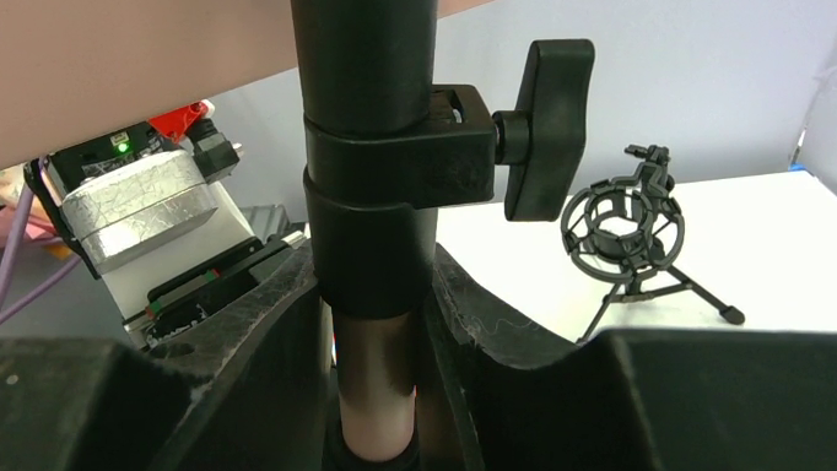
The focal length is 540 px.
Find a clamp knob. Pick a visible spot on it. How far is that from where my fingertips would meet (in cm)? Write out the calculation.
Where the fingertips would meet: pixel (370, 251), depth ~ 14.9 cm
Clamp knob: pixel (543, 134), depth ~ 9.3 cm
Forward = object depth - fingertip depth = 9.3 - 14.9 = -5.6 cm
Right of the fingertips ~ 3.1 cm
Down from the fingertips ~ -2.7 cm
Distance = sqrt(forward**2 + right**2 + down**2) = sqrt((-5.6)**2 + 3.1**2 + (-2.7)**2) = 6.9 cm
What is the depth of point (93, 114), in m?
0.11
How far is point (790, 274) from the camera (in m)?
0.58
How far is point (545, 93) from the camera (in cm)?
9.1
